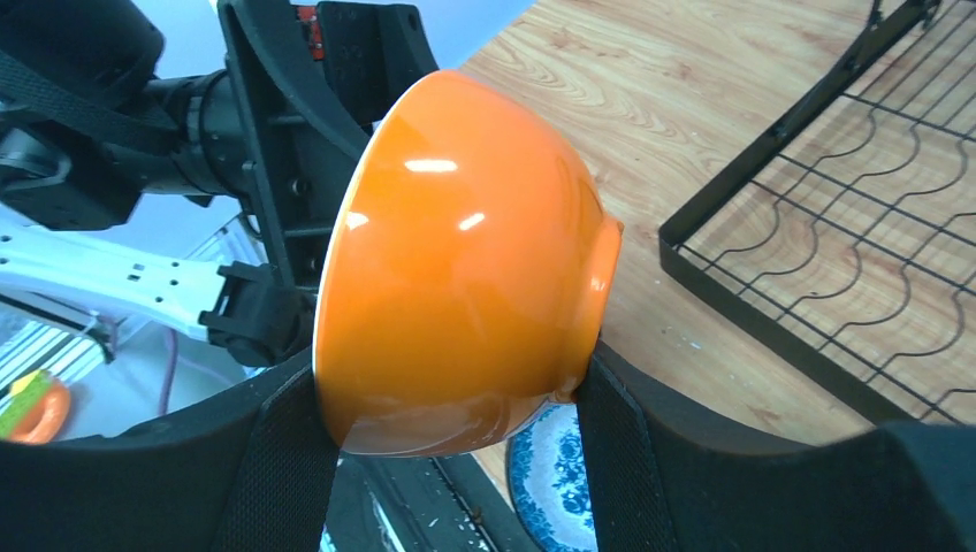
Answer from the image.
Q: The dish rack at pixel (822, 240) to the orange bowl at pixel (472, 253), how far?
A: It's about 44.7 cm.
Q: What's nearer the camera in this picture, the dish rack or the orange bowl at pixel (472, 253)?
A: That would be the orange bowl.
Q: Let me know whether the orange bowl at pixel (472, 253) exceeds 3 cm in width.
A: yes
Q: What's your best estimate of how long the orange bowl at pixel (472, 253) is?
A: Probably 8.9 cm.
